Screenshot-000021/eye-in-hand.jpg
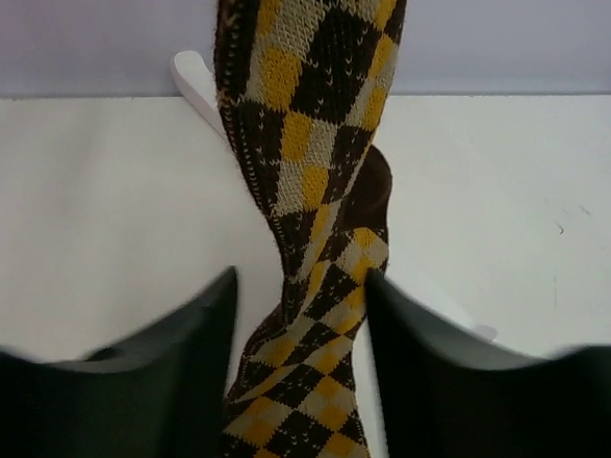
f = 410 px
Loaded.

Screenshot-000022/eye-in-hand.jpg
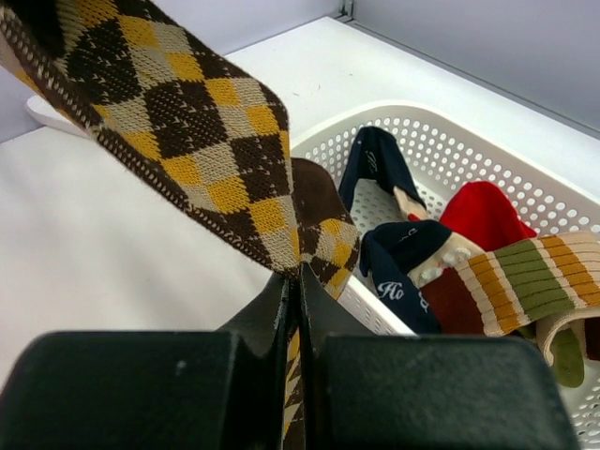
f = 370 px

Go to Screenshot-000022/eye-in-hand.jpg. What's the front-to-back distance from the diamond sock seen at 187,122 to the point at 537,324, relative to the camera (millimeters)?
160mm.
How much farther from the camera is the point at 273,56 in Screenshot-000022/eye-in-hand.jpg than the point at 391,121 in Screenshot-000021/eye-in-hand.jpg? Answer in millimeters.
266mm.
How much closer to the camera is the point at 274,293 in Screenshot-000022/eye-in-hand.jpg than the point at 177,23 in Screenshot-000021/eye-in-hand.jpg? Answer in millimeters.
262mm.
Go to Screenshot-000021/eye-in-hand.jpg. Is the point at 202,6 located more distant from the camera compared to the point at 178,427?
Yes.
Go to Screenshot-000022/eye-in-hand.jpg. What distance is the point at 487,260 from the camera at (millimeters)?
312mm.
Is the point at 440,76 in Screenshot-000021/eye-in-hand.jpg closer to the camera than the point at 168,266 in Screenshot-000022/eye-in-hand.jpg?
No.
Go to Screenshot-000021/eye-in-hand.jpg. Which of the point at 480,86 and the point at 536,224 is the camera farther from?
The point at 480,86.
